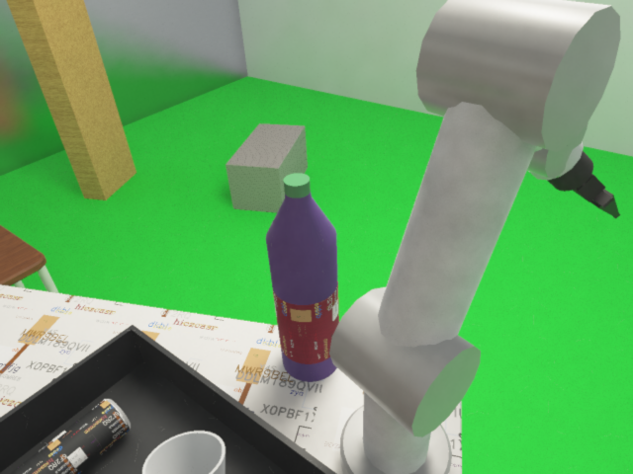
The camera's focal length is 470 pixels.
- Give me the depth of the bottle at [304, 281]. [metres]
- About 0.57 m.
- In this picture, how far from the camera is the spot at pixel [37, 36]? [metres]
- About 2.16 m.
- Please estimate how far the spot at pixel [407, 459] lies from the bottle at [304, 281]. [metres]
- About 0.23 m.
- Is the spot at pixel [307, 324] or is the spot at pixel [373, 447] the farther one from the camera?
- The spot at pixel [307, 324].
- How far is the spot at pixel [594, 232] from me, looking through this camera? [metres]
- About 2.22 m.
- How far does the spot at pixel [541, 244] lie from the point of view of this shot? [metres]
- About 2.17 m.
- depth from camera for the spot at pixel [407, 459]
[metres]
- About 0.52 m.
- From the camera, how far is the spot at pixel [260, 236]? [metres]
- About 2.32 m.
